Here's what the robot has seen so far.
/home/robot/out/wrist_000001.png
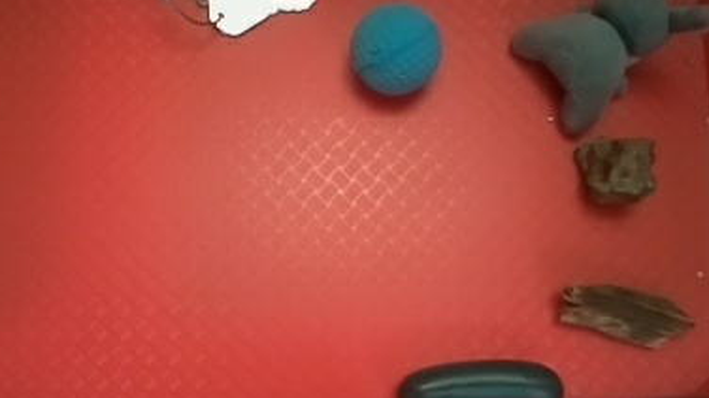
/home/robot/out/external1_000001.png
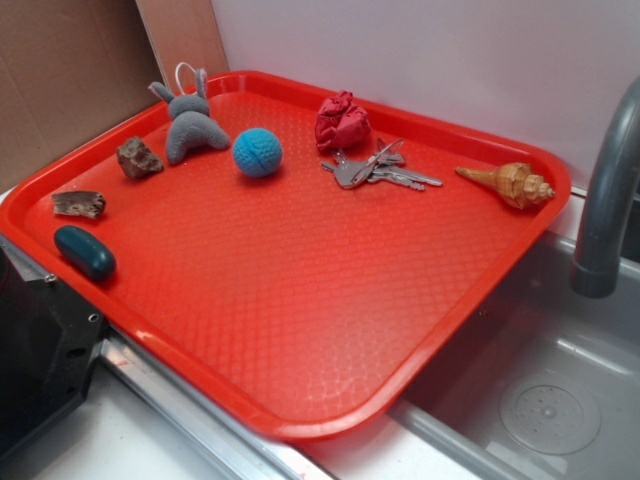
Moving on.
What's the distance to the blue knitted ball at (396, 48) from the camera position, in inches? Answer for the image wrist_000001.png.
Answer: 10.3
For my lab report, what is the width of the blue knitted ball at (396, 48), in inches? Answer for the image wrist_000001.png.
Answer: 1.5
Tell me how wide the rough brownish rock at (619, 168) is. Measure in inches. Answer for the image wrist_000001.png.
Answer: 1.3
